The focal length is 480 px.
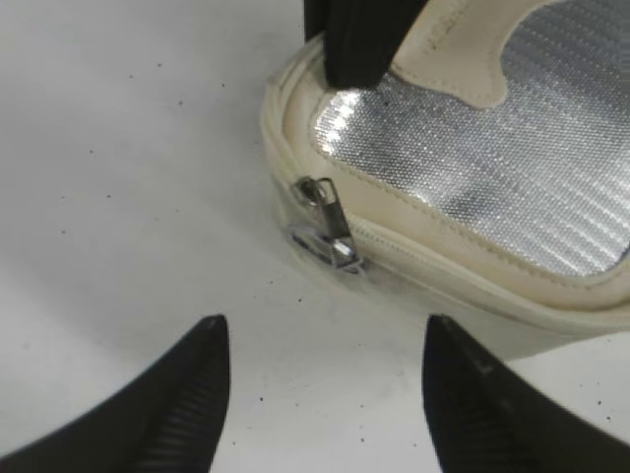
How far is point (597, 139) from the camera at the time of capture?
161mm

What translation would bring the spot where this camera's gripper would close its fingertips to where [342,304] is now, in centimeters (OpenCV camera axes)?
(1.3, 1.2, 15.3)

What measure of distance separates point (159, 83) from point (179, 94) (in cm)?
1.5

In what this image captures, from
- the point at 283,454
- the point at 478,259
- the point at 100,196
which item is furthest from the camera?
the point at 100,196

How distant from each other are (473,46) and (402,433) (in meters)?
0.192

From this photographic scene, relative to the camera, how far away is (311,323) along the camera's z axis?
0.269m

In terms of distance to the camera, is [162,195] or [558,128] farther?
[162,195]

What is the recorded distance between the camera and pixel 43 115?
0.986ft

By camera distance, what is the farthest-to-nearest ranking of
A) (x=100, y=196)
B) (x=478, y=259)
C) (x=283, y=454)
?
1. (x=100, y=196)
2. (x=283, y=454)
3. (x=478, y=259)

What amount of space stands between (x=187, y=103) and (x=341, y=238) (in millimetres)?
199

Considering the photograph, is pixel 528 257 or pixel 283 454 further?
pixel 283 454

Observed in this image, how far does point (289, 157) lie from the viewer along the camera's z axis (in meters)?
0.150

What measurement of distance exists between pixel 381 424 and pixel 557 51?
7.59 inches

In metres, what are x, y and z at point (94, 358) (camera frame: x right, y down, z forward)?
(-0.117, 0.073, 0.259)

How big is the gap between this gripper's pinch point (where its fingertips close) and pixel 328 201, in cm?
4.7

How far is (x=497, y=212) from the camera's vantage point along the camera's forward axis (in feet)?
0.485

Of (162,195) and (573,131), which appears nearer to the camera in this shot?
(573,131)

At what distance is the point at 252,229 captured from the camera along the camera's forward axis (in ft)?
0.934

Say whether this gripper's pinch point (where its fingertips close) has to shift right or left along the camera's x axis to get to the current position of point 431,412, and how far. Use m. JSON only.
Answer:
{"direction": "right", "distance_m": 0.024}

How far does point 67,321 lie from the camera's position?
10.40 inches

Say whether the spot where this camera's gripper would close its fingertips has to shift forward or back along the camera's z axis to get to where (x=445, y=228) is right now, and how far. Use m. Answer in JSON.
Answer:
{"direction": "forward", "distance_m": 0.022}

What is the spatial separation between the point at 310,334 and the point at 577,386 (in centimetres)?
14.8

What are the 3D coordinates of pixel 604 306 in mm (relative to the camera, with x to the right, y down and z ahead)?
(86, 26, 145)

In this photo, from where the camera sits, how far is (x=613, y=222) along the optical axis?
5.99 inches

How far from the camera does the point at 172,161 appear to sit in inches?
11.63

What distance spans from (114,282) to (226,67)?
0.497 ft

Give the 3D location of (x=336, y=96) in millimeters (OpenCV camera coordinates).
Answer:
(7, -40, 156)
